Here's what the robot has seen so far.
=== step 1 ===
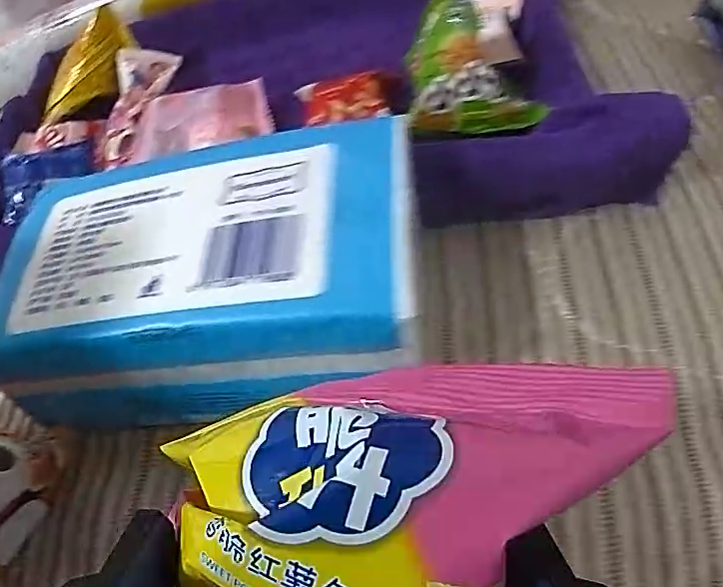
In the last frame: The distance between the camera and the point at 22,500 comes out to 18.3 centimeters.
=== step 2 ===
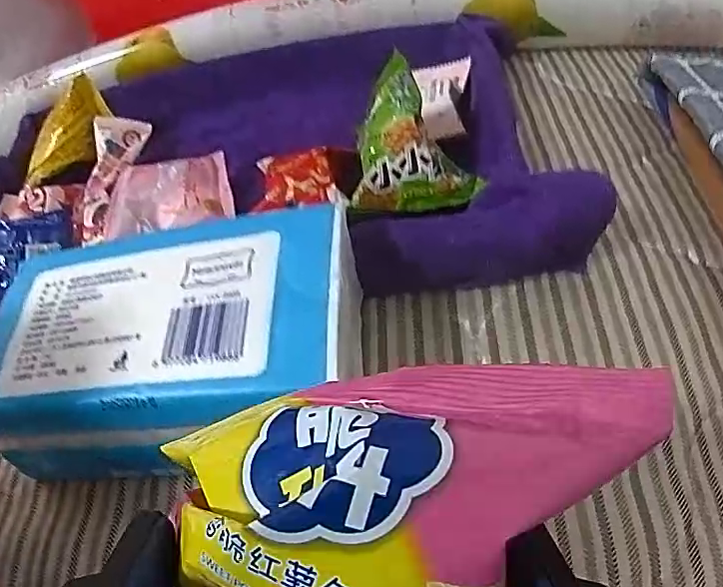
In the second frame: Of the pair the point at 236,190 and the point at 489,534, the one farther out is the point at 236,190.
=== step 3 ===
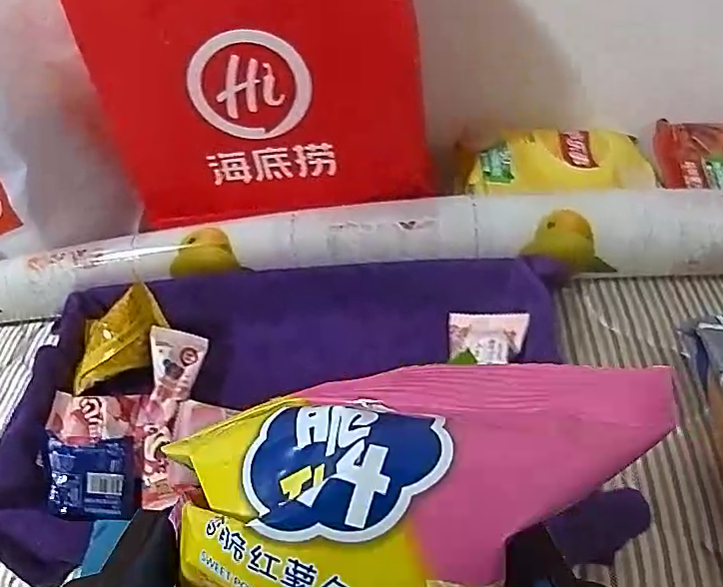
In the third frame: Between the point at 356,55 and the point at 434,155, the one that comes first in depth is the point at 356,55.
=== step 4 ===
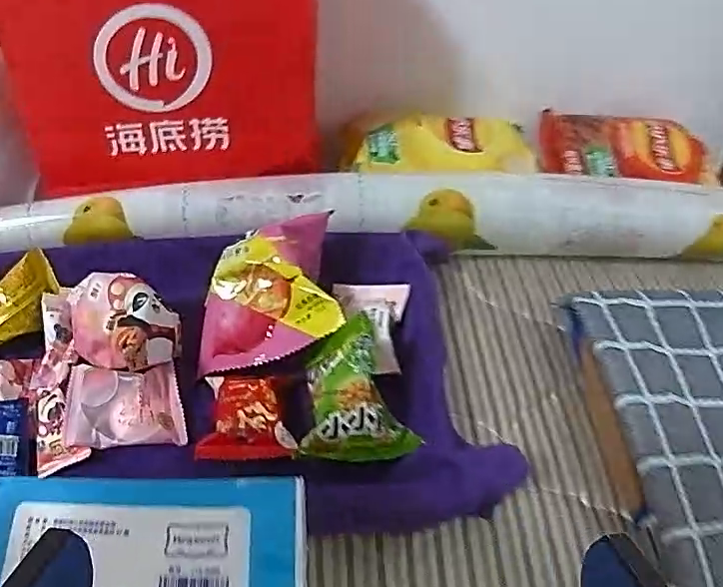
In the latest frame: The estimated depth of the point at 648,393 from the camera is 33.2 centimeters.
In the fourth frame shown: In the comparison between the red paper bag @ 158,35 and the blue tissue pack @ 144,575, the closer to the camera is the blue tissue pack.
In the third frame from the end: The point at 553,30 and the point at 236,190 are 24.3 centimeters apart.
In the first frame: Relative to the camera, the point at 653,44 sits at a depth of 32.0 centimeters.
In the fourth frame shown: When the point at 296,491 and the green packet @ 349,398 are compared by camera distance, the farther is the green packet @ 349,398.
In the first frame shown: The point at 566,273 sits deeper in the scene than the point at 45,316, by 4.3 centimeters.
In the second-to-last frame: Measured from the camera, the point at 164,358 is 37.4 centimeters away.
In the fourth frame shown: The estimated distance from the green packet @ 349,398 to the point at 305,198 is 16.5 centimeters.
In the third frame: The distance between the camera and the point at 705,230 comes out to 38.8 centimeters.
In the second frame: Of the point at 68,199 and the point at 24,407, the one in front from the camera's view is the point at 24,407.
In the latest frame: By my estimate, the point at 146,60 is 38.6 centimeters from the camera.
